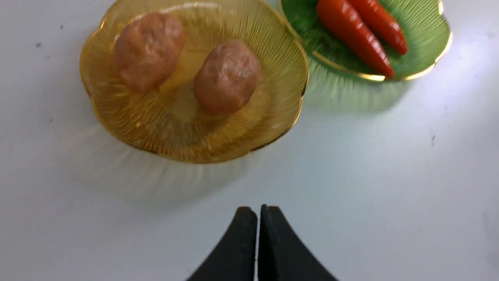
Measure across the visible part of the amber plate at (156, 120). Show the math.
True span ≈ 21.7 cm
Edges: (83, 81), (307, 81)
Span in pixels = 307 − 83 = 224 px
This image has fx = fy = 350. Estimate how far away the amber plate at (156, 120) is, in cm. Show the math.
Depth = focal length × true span ÷ span in pixels = 350 × 21.7 ÷ 224 = 33.9 cm
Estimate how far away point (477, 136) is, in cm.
45.8
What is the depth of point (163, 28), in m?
0.33
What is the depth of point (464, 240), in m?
0.40
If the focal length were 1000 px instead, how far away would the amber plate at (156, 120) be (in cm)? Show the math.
Depth = focal length × true span ÷ span in pixels = 1000 × 21.7 ÷ 224 = 96.9 cm
